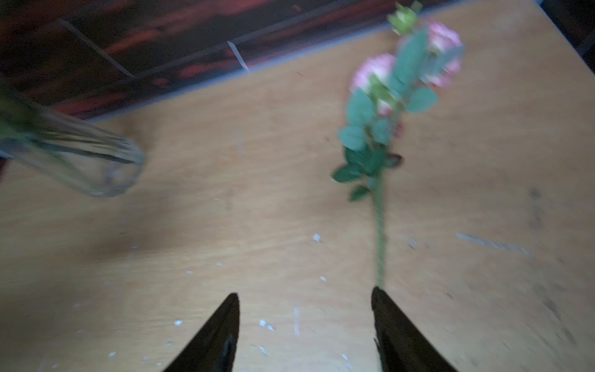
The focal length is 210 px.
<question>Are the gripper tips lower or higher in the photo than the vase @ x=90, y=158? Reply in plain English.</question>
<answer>The gripper tips are lower in the photo.</answer>
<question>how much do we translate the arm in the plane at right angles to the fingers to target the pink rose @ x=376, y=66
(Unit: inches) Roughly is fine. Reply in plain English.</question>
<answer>Just 4 inches to the right and 4 inches up.</answer>
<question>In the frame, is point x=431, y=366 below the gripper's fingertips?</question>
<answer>Yes.</answer>
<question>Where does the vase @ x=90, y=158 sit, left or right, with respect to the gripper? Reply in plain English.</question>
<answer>left</answer>
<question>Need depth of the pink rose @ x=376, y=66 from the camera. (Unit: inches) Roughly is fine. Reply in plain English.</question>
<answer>11 inches.</answer>
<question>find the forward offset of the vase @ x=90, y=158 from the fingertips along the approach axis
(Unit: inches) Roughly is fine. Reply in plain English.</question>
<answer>The vase @ x=90, y=158: 9 inches.</answer>
